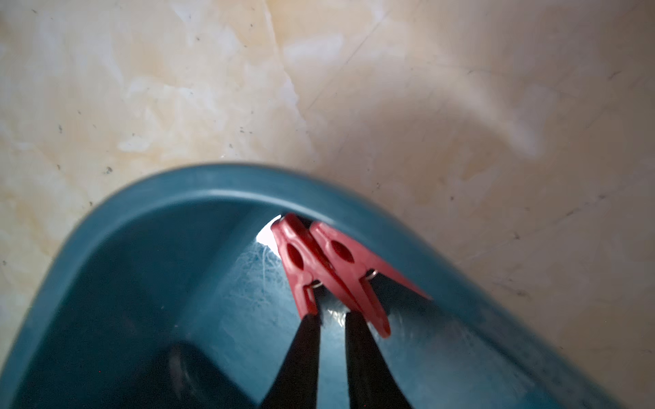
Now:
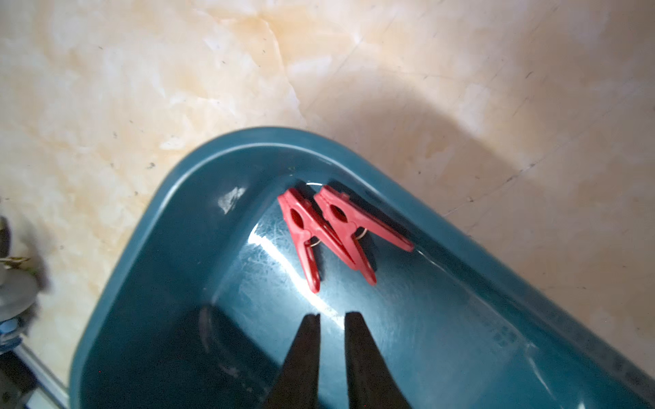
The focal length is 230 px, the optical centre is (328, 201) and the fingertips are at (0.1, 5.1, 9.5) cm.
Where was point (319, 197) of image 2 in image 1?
[317, 232]
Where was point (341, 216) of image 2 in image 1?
[347, 256]
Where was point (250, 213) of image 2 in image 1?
[235, 237]
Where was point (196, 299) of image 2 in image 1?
[166, 336]
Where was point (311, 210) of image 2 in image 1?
[313, 246]
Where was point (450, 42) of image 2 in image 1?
[508, 24]
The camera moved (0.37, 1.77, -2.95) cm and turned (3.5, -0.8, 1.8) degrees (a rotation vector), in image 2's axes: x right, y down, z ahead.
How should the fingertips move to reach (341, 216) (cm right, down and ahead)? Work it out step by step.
Match in image 1: (347, 256)
Lens distortion: small
Without the rotation = (347, 256) rotated by (-3.5, 0.8, -1.8) degrees = (353, 270)
Parallax in y = 270 - 216 = 54 px
Pixels from centre = 270 - 201 = 69 px
Depth = (focal length * move down - pixels from centre * move ahead) / parallax = (230 * 1.77 - 69 * (-2.95)) / 54 = (407.1 - (-203.55)) / 54 = 610.65 / 54 = 11.3 cm
Right of the camera = (x - centre x) * depth / focal length = (341 - 328) * 11.3 / 230 = 0.6 cm
Down from the camera = (y - centre y) * depth / focal length = (216 - 201) * 11.3 / 230 = 0.7 cm
From the fingertips = (right, down, depth) - fingertips = (0.6, 0.7, 11.3) - (0.1, 5.1, 9.5) = (0.5, -4.4, 1.8) cm
Between the fingers? no
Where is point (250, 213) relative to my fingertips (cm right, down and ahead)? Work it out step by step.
Match in image 1: (235, 237)
Lens distortion: small
Without the rotation = (235, 237) rotated by (-3.5, 0.8, -1.8) degrees = (239, 254)
Parallax in y = 254 - 213 = 41 px
Pixels from centre = 254 - 201 = 53 px
Depth = (focal length * move down - pixels from centre * move ahead) / parallax = (230 * 1.77 - 53 * (-2.95)) / 41 = (407.1 - (-156.35)) / 41 = 563.45 / 41 = 13.7 cm
Right of the camera = (x - centre x) * depth / focal length = (250 - 328) * 13.7 / 230 = -4.6 cm
Down from the camera = (y - centre y) * depth / focal length = (213 - 201) * 13.7 / 230 = 0.7 cm
From the fingertips = (right, down, depth) - fingertips = (-4.6, 0.7, 13.7) - (0.1, 5.1, 9.5) = (-4.7, -4.4, 4.2) cm
Between the fingers? no
